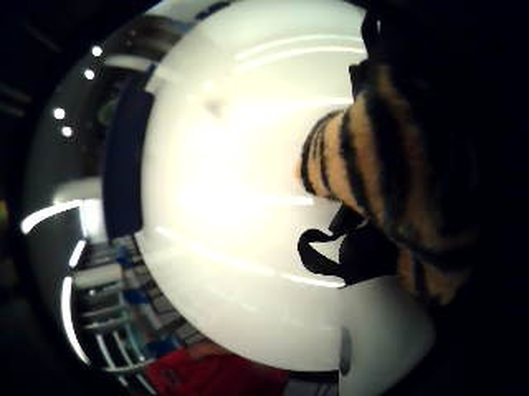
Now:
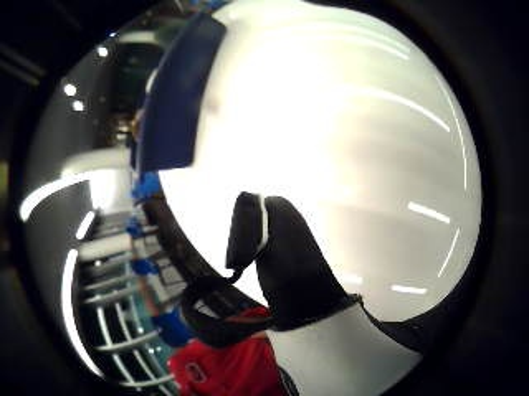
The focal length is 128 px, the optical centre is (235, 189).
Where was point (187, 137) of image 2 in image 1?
[134, 206]
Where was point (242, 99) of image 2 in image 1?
[156, 184]
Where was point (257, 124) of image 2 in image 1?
[162, 206]
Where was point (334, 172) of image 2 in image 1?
[195, 249]
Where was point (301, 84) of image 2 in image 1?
[177, 180]
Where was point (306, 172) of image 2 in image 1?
[184, 245]
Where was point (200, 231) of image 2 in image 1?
[156, 270]
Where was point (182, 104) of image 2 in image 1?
[126, 185]
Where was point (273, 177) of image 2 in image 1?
[173, 244]
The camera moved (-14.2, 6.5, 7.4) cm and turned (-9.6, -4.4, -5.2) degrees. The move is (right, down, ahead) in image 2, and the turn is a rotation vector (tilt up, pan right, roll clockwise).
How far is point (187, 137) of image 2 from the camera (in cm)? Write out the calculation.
Match in image 1: (134, 206)
Lens distortion: too large to triangulate
Depth by eye ≈ 20.5 cm
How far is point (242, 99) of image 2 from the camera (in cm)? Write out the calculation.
Match in image 1: (156, 184)
Lens distortion: too large to triangulate
Depth by eye ≈ 15.7 cm
